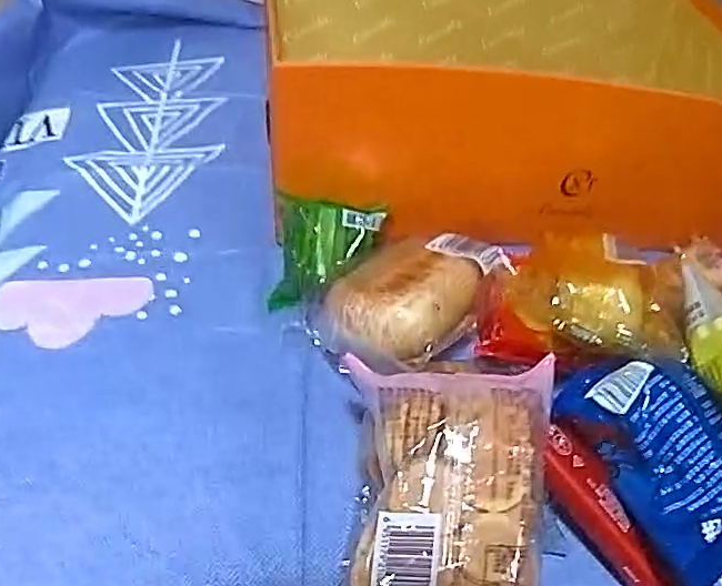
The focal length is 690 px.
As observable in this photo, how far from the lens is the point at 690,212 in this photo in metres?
0.38

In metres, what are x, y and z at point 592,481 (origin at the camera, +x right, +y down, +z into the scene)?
(0.096, 0.073, 0.260)

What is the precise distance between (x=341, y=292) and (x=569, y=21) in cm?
35.0

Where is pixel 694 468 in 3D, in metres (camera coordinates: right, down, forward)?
(0.131, 0.062, 0.237)

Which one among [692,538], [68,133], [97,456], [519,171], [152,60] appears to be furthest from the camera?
[152,60]

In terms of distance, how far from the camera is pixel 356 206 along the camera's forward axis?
353 mm

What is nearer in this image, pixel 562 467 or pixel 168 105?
pixel 562 467

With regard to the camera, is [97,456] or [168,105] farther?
[168,105]

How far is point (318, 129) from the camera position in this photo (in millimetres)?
317

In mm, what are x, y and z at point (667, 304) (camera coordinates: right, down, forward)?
(143, 0, 299)

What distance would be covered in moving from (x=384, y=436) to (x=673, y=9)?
466 mm

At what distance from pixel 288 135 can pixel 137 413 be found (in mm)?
148

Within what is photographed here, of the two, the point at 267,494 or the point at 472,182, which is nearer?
the point at 267,494

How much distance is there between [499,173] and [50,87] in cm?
35.9

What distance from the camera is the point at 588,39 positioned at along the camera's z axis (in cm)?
52.2

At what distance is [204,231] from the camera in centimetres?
38.5

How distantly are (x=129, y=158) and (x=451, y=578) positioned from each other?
0.34 metres

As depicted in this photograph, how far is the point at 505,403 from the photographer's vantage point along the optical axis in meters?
0.24

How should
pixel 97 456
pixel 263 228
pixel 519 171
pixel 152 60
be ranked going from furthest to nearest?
pixel 152 60, pixel 263 228, pixel 519 171, pixel 97 456

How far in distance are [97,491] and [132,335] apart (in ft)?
0.29

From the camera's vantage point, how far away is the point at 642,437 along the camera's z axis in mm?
249

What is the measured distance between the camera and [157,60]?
518 millimetres

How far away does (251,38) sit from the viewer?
54.6 centimetres
